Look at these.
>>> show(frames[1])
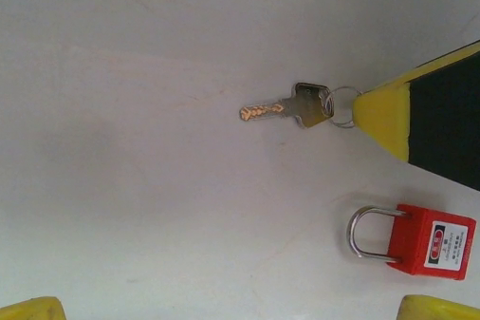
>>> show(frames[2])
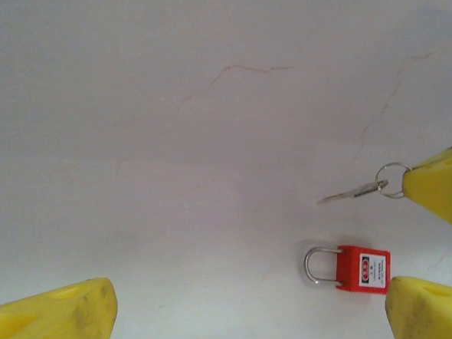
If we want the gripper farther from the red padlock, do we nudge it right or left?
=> Left.
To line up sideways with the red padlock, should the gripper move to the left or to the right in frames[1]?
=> Right.
